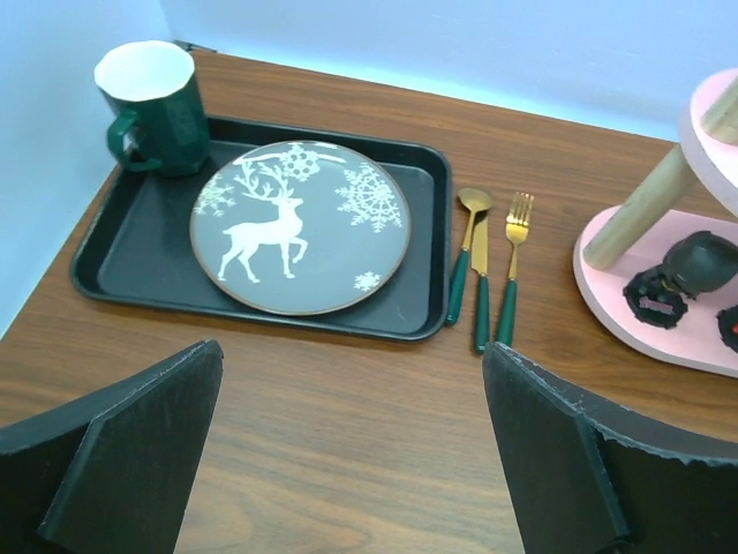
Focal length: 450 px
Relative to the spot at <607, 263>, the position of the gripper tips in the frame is lower.
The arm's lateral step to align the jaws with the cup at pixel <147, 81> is 19.4 centimeters to the left.
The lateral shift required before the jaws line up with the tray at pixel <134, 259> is 22.4 centimeters to the left.
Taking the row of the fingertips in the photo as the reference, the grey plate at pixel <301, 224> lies above it.
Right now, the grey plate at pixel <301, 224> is 32.7 centimeters from the gripper tips.
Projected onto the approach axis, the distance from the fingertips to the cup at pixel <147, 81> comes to 31.7 centimeters.
